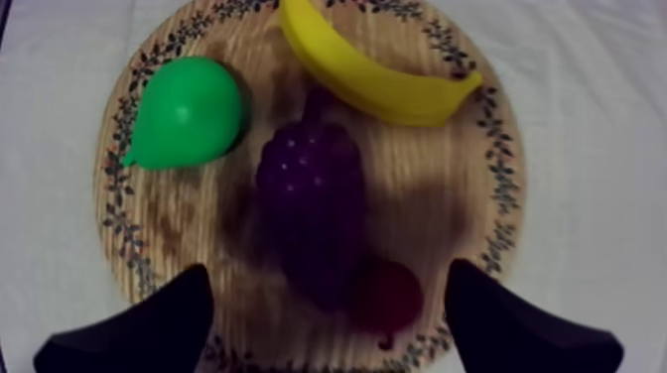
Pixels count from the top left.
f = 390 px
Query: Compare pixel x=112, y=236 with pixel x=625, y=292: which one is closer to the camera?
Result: pixel x=112, y=236
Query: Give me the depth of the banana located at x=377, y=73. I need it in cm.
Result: approximately 22.4 cm
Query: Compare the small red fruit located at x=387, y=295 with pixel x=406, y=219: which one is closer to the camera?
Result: the small red fruit located at x=387, y=295
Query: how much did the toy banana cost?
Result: can't tell from a photo
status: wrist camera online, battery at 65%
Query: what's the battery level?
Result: the battery is at 65%.
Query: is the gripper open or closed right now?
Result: it's open, with its two fingers spread well apart.
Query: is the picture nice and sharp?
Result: no, it's a bit blurry and soft all over.
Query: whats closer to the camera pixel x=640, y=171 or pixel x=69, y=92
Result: pixel x=69, y=92
